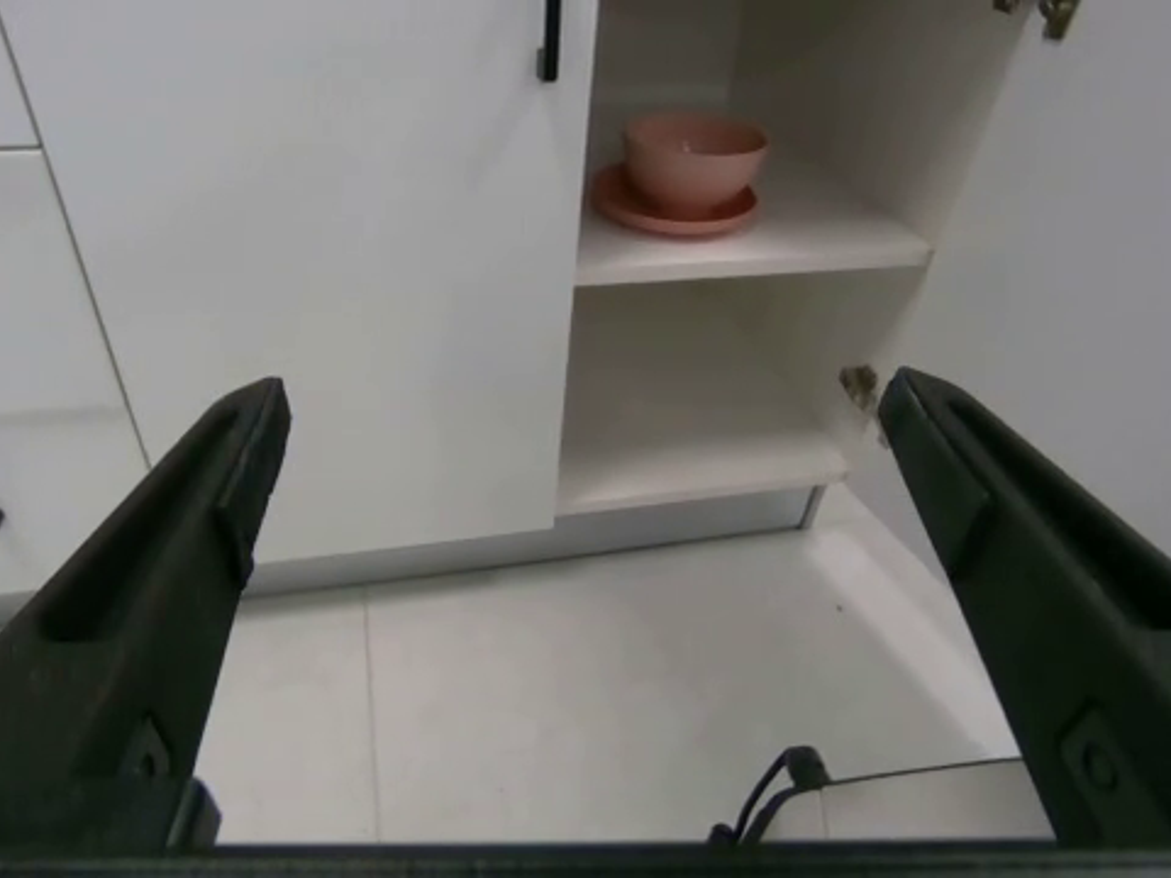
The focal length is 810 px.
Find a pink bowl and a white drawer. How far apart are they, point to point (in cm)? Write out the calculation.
Pink bowl: pixel (669, 157), depth ≈ 76.1 cm
White drawer: pixel (52, 471), depth ≈ 71.8 cm
Difference in the image plane ≈ 63.6 cm
Depth difference = 76.1 − 71.8 = 4.3 cm
Straight-line distance = √(difference in the image plane² + depth difference²) = √(63.6² + 4.3²) = 63.7 cm
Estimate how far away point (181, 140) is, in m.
0.57
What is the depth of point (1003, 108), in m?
0.70
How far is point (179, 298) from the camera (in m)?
0.64
